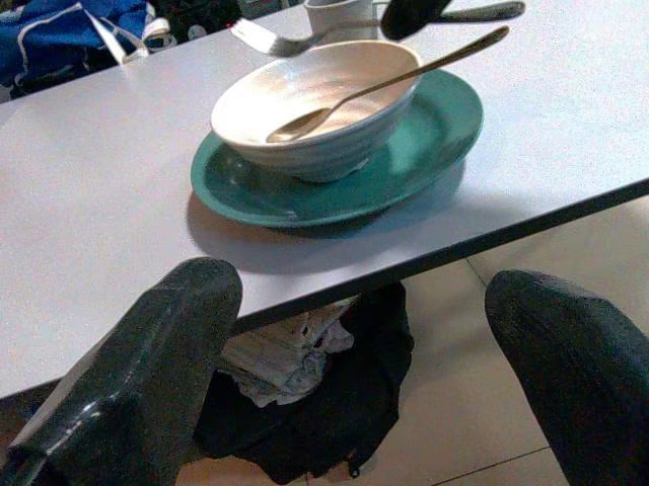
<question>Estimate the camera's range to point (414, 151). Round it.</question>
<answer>Looks like 0.31 m.</answer>
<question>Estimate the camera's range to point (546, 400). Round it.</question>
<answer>Looks like 0.08 m.</answer>
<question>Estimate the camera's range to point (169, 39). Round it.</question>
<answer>Looks like 0.86 m.</answer>
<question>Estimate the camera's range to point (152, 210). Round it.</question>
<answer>Looks like 0.33 m.</answer>
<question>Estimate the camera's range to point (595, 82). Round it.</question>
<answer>Looks like 0.32 m.</answer>
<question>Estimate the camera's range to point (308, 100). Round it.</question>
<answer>Looks like 0.34 m.</answer>
